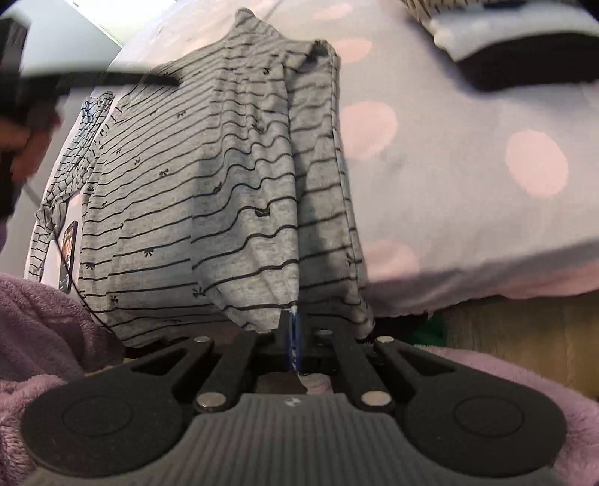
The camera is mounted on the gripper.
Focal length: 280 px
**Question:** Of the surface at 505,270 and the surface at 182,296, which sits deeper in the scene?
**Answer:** the surface at 182,296

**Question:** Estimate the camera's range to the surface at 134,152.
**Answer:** 42.2 cm

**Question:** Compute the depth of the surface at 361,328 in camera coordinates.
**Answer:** 24.6 cm

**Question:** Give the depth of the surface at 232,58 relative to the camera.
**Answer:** 36.8 cm

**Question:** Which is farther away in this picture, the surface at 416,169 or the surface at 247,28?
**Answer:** the surface at 247,28

